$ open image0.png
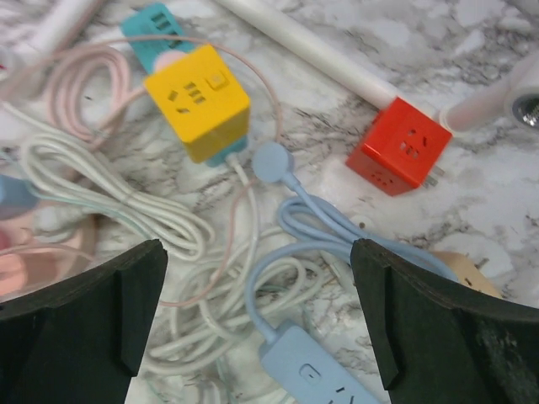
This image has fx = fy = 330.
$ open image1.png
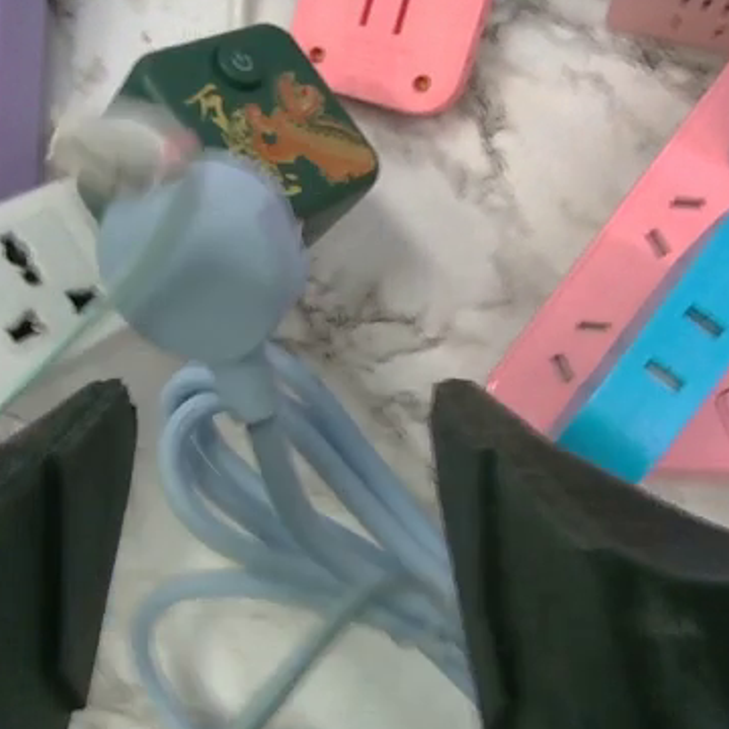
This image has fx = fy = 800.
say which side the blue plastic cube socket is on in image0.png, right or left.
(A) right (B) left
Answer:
B
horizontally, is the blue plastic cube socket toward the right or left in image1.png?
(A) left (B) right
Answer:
B
